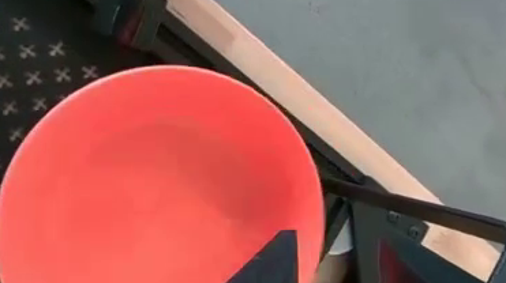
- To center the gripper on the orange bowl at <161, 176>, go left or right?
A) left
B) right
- A)
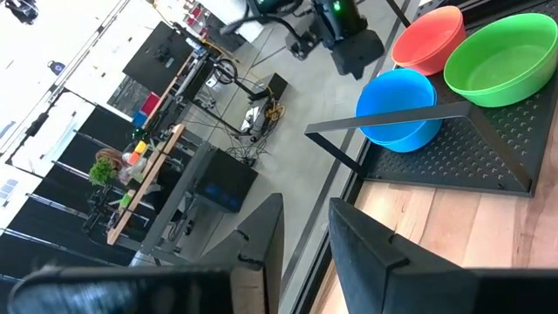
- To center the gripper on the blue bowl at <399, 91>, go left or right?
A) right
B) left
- A)
